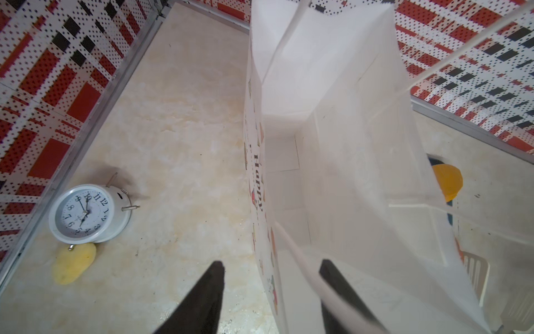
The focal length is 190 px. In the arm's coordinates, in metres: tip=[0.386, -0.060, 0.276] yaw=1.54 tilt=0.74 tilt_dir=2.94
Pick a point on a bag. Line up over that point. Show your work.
Bag: pixel (347, 71)
Spot straight below the gripper: (246, 233)
Offset right in the image ≈ 0.085 m
Offset up in the image ≈ 0.157 m
Image right, in the arm's axes = (cos(yaw), sin(yaw)) = (cos(1.54), sin(1.54)) = (0.031, 1.000)
Image up, in the arm's axes = (-sin(yaw), cos(yaw)) = (-1.000, 0.031)
Move = offset right × image right + offset up × image up = 0.085 × (0.031, 1.000) + 0.157 × (-1.000, 0.031) = (-0.154, 0.090) m
New position = tip + move = (0.386, -0.060) + (-0.154, 0.090) = (0.232, 0.030) m
Length of the move = √((-0.154)² + 0.090²) = 0.178 m
Lined up before moving (within 0.02 m)? 0.178 ≥ 0.02, so no
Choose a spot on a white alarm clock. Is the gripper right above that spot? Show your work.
White alarm clock: pixel (89, 215)
Spot straight below the gripper: (246, 233)
Offset right in the image ≈ -0.238 m
Offset up in the image ≈ 0.031 m
Image right, in the arm's axes = (cos(yaw), sin(yaw)) = (cos(1.54), sin(1.54)) = (0.031, 1.000)
Image up, in the arm's axes = (-sin(yaw), cos(yaw)) = (-1.000, 0.031)
Move = offset right × image right + offset up × image up = -0.238 × (0.031, 1.000) + 0.031 × (-1.000, 0.031) = (-0.038, -0.237) m
New position = tip + move = (0.386, -0.060) + (-0.038, -0.237) = (0.348, -0.297) m
Length of the move = √((-0.038)² + (-0.237)²) = 0.240 m
Lined up (within 0.02 m)? 0.240 ≥ 0.02, so no
